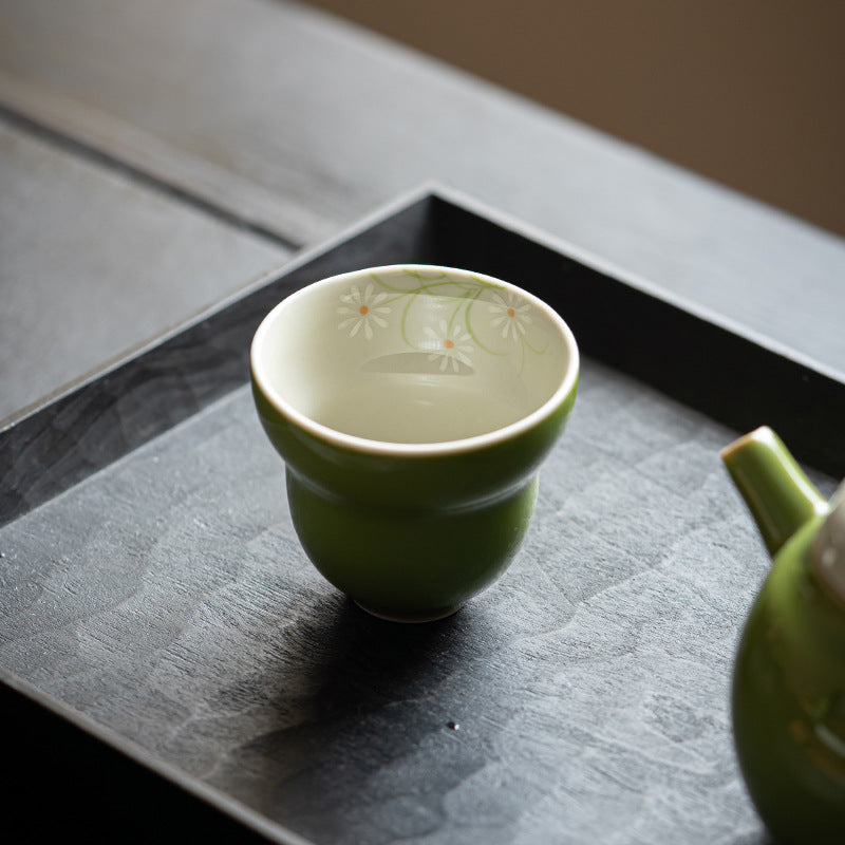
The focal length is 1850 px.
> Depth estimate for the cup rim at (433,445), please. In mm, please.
396 millimeters.
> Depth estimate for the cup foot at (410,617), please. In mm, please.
434 millimeters.
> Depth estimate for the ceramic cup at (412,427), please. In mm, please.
455 millimeters.
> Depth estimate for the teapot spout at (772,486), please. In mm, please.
376 millimeters.
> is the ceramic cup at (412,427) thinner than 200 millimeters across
Yep.
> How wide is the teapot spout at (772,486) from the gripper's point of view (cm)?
1.3 centimeters.
